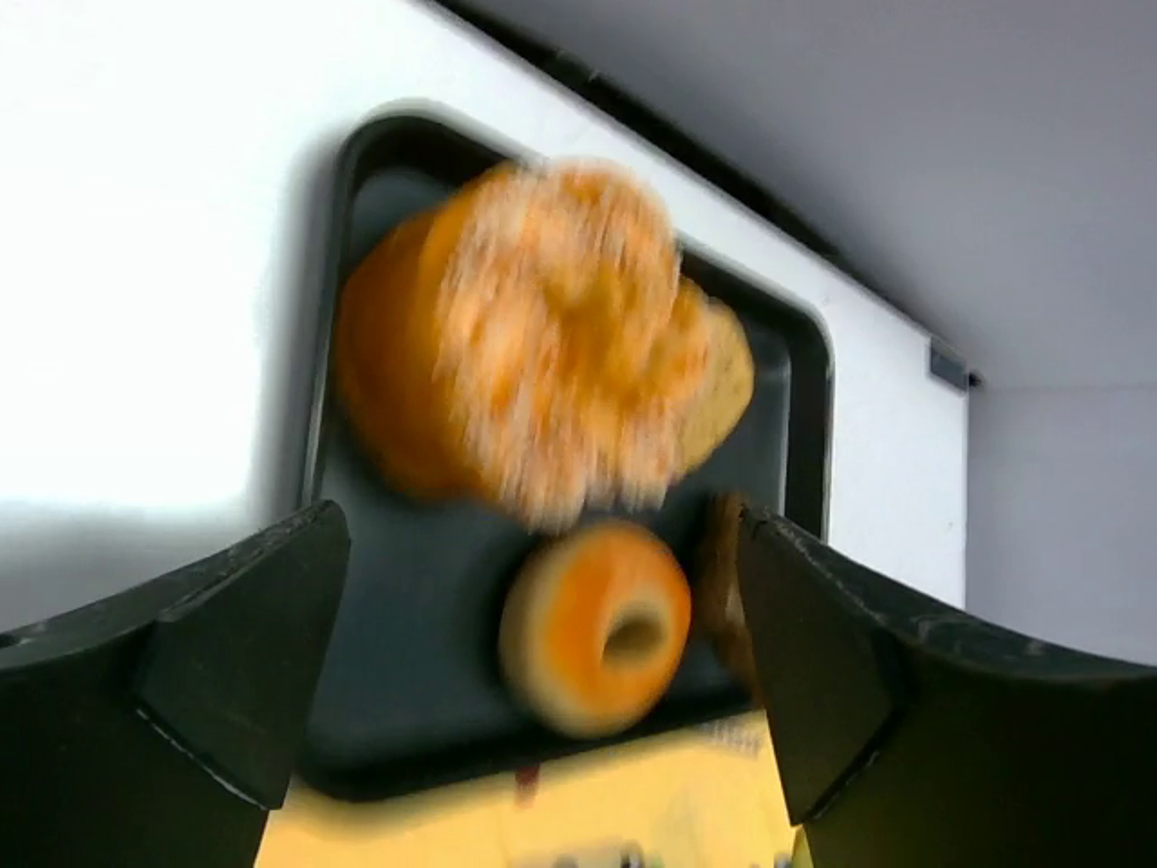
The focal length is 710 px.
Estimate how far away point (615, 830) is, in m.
0.33
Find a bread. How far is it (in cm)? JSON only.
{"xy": [561, 624], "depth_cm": 27.0}
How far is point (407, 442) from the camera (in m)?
0.22
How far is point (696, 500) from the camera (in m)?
0.39
